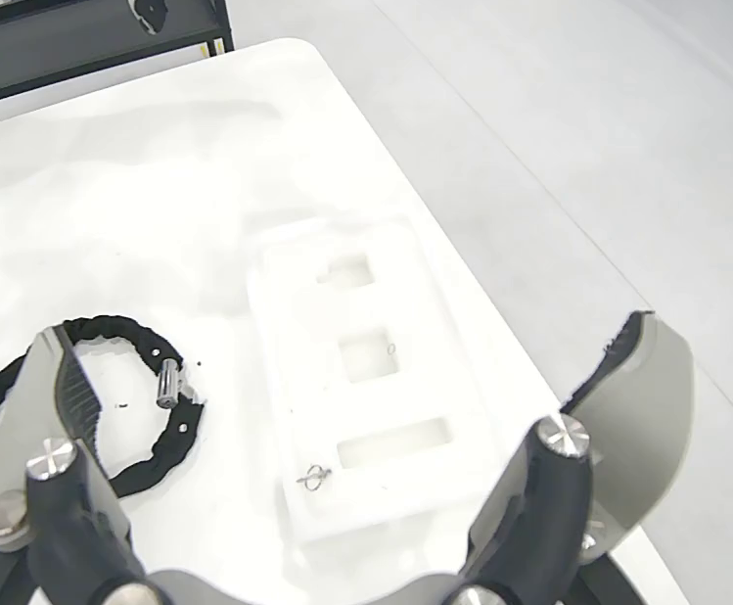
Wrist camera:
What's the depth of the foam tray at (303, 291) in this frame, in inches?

18.6 inches.

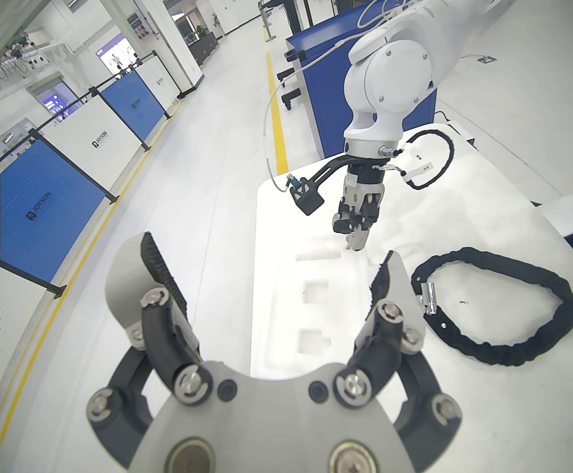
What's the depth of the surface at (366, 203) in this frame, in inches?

12.8 inches.

